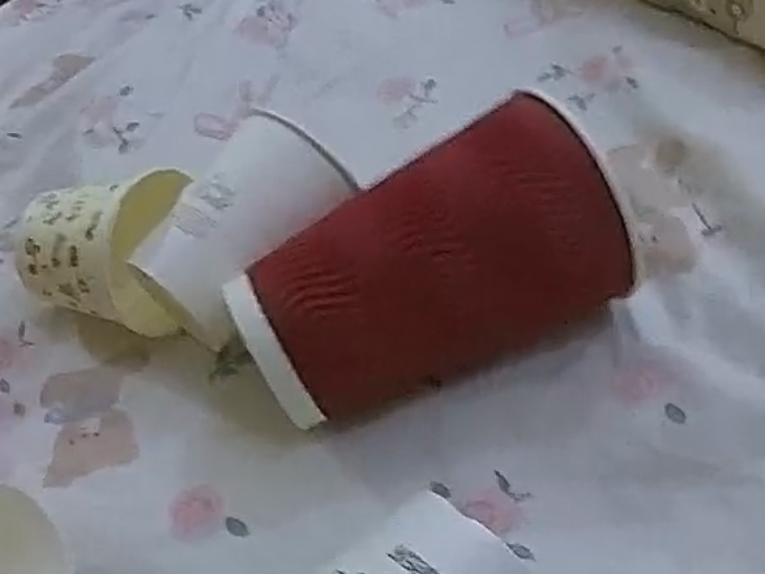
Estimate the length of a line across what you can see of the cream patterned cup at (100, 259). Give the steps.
Physical size ≈ 5.5 cm
Endpoints: (98, 319), (104, 184)
Size in the image = √((104 - 98)² + (319 - 184)²) = 135 px
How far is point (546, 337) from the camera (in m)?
0.291
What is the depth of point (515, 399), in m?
0.280
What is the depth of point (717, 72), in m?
0.332
